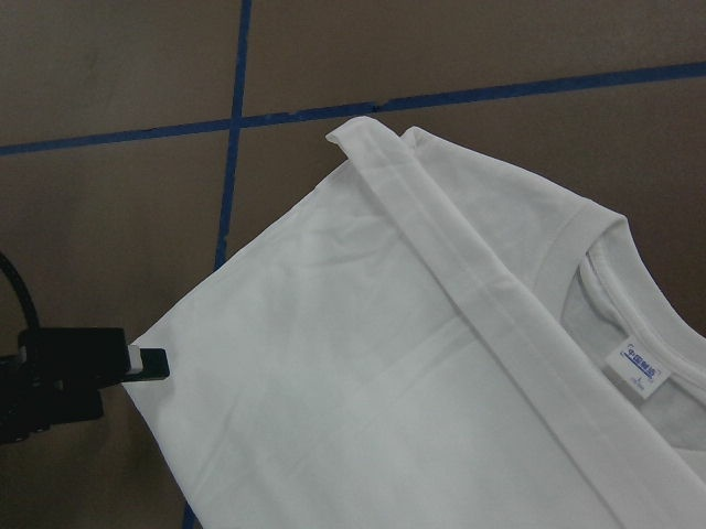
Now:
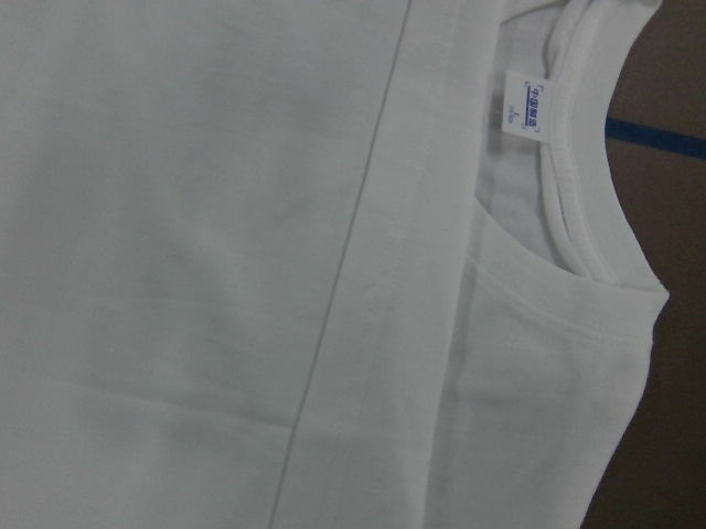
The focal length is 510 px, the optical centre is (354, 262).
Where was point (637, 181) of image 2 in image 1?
[452, 126]
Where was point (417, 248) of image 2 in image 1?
[331, 203]
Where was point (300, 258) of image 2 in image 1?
[273, 226]
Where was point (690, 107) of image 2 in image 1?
[481, 70]
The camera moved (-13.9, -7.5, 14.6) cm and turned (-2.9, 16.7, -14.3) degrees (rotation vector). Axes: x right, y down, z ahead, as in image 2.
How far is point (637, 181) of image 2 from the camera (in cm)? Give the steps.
Same point in image 1: (452, 126)
Lens distortion: small
Without the rotation = (452, 126) rotated by (2.9, -16.7, 14.3) degrees = (337, 111)
Disparity in x = 337 - 637 = -300 px
Pixels from centre = 337 - 354 = -17 px
Depth = (focal length * move right - pixels from centre * move ahead) / disparity = (510 * (-13.9) - (-17) * 14.6) / (-300) = (-7089 - (-248.2)) / (-300) = -6840.8 / (-300) = 22.8 cm
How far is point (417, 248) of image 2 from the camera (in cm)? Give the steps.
Same point in image 1: (331, 203)
Lens distortion: small
Without the rotation = (331, 203) rotated by (2.9, -16.7, 14.3) degrees = (197, 149)
Disparity in x = 197 - 417 = -220 px
Pixels from centre = 197 - 354 = -157 px
Depth = (focal length * move right - pixels from centre * move ahead) / disparity = (510 * (-13.9) - (-157) * 14.6) / (-220) = (-7089 - (-2292.2)) / (-220) = -4796.8 / (-220) = 21.8 cm
